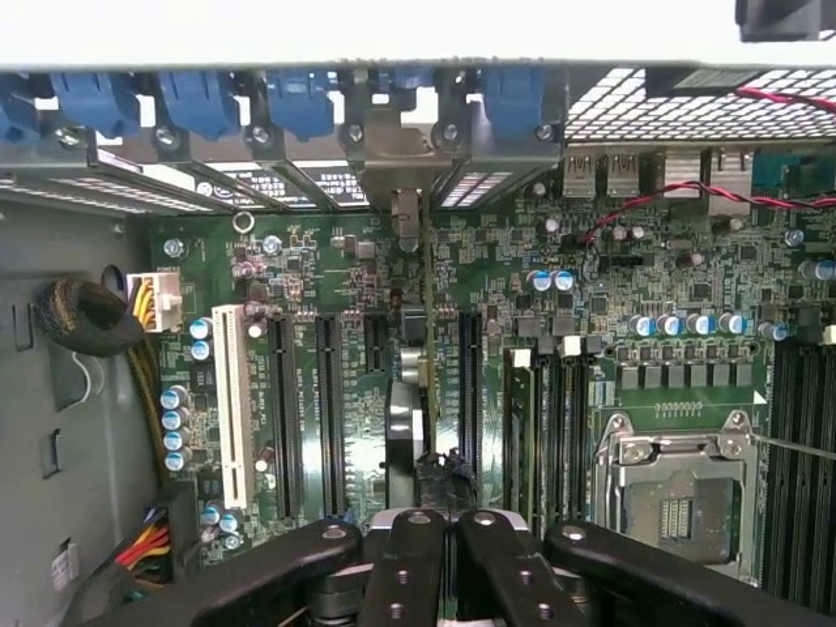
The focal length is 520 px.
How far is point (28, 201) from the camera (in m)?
0.15
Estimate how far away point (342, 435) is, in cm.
22.9
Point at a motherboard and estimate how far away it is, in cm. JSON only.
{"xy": [598, 372], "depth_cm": 22.9}
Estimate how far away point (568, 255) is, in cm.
22.3
